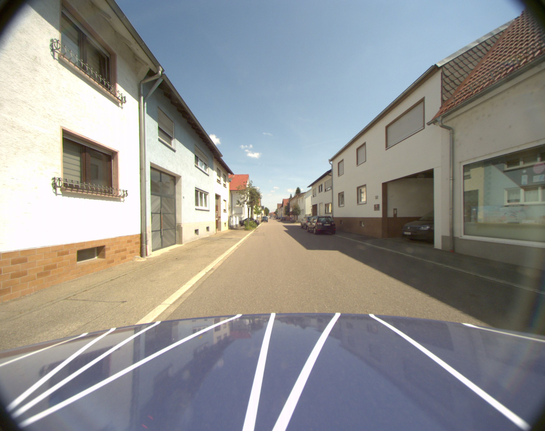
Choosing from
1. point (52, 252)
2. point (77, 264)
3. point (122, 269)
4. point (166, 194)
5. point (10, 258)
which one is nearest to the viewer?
point (10, 258)

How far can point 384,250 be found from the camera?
895 cm

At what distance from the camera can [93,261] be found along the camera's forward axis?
5144 millimetres

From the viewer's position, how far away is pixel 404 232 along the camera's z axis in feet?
31.9

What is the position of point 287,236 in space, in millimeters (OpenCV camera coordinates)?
(1129, 1517, 15770)

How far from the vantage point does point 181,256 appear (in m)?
7.91

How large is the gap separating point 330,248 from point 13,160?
10.3 metres

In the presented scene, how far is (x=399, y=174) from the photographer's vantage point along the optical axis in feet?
33.0

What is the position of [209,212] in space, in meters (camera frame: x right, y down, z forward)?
(-4.97, -0.42, 14.82)

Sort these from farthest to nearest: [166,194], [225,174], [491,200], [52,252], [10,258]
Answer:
[225,174] → [166,194] → [491,200] → [52,252] → [10,258]

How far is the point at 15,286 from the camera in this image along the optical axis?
3.43m

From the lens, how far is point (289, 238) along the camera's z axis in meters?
13.8

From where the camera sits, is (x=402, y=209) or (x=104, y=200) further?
(x=402, y=209)

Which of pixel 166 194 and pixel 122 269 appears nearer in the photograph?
pixel 122 269

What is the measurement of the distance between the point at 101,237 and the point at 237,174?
113 ft

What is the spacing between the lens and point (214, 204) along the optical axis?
53.6 feet

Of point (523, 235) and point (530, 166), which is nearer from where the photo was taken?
point (523, 235)

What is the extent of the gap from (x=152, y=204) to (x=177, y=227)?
2.13m

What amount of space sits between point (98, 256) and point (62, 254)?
0.99m

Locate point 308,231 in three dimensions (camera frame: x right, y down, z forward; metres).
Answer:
(3.36, 1.29, 18.40)

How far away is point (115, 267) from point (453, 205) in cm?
1156

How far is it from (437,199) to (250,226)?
1928cm

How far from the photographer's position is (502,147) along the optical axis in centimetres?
565
